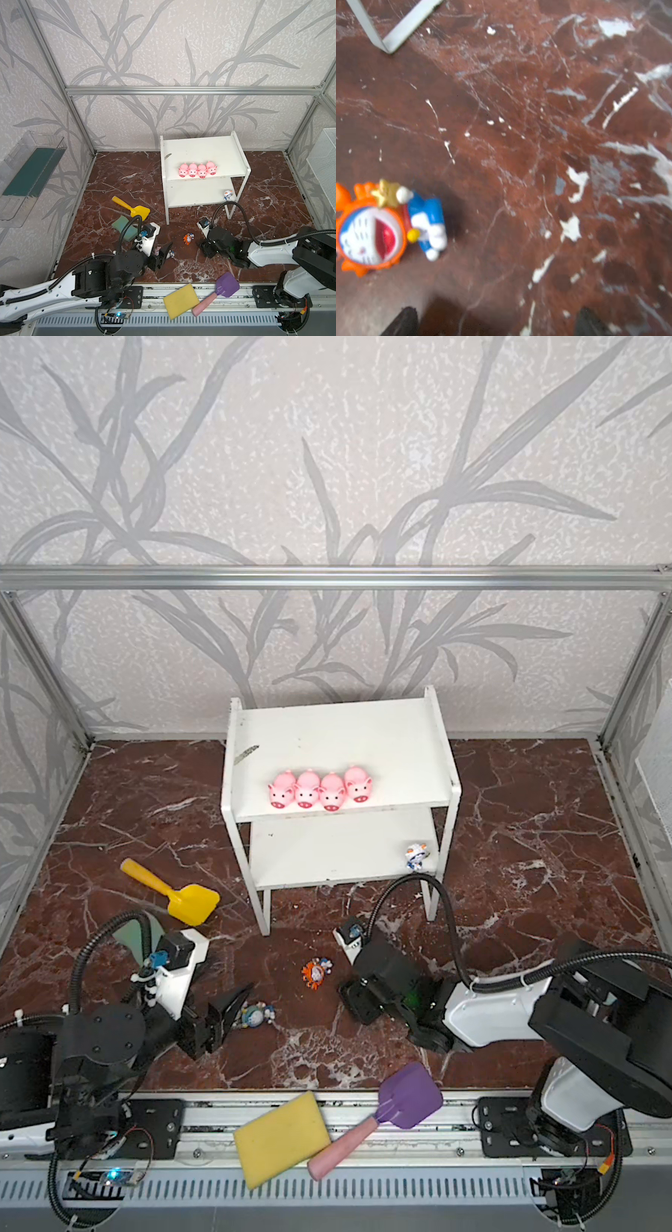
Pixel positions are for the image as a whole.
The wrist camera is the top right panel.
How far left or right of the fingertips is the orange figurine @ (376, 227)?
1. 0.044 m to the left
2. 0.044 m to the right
1
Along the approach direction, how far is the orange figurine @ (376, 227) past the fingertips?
0.014 m
